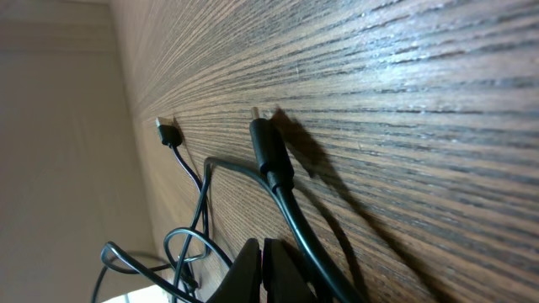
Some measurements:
(1) how far till the fingertips are even with the plug seen at <169, 133>
(in cm)
Solution: Approximately 11.6 centimeters.
(2) teleop check: sideways distance from claw to the plug seen at <169, 133>, in cm?
Solution: Left: 7.3 centimeters.
